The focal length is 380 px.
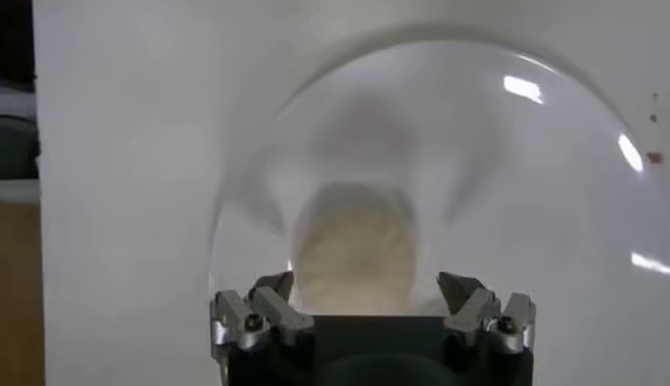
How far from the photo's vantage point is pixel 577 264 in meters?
0.27

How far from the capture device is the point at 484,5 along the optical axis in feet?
0.88

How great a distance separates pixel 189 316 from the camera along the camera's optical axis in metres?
0.27

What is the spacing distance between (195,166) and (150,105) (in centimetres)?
5.2

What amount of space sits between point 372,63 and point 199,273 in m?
0.18

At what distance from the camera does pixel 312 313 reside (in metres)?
0.27

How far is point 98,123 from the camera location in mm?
268

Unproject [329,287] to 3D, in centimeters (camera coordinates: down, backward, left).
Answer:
(6.5, -26.5, 0.4)

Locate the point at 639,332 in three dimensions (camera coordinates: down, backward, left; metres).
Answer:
(0.100, -0.264, -0.218)

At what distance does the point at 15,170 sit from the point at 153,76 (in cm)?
74.1

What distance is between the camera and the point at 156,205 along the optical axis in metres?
0.27

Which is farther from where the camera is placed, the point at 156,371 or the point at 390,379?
the point at 156,371

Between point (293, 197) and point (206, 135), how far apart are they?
7.6 centimetres

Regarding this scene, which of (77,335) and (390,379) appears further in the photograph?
(77,335)

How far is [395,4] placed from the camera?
0.27 m

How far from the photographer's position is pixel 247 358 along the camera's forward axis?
0.458 feet

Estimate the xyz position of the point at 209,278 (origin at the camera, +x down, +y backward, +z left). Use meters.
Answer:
(0.058, -0.265, 0.086)

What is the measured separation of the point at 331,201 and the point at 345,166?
2.6 centimetres

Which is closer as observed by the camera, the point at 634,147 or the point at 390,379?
the point at 390,379

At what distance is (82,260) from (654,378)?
16.39 inches

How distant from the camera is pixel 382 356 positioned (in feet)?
0.45
